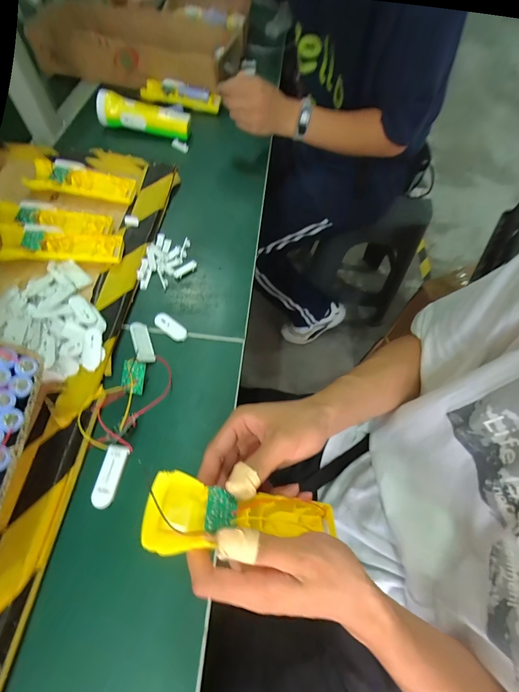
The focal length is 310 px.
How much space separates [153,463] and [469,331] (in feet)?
1.200

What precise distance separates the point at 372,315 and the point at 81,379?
1.168 meters

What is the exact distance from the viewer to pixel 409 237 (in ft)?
3.592

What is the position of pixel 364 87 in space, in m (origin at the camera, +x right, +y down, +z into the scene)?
(0.168, -0.414, 0.502)

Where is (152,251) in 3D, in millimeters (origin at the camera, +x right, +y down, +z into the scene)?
(-155, -138, 455)

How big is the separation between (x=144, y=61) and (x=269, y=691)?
3.345ft

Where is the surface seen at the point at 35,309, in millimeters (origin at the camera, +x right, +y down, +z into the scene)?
(-269, -44, 376)

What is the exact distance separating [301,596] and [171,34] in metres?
0.834

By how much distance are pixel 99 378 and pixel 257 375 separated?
814 mm

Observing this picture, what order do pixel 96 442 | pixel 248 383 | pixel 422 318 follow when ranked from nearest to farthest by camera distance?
pixel 96 442
pixel 422 318
pixel 248 383

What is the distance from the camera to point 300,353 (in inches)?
47.07

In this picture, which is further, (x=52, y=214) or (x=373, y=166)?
(x=373, y=166)

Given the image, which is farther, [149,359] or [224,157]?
[224,157]

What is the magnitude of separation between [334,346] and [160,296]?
921 millimetres

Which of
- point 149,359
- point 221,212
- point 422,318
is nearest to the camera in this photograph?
point 149,359

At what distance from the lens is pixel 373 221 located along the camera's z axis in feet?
3.116

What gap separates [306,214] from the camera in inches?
37.35

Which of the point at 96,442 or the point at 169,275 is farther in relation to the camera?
the point at 169,275

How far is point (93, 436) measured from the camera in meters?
0.334

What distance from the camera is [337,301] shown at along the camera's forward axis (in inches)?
46.91

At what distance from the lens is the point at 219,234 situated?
681 mm

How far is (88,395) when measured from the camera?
1.135 ft

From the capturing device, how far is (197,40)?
570 mm
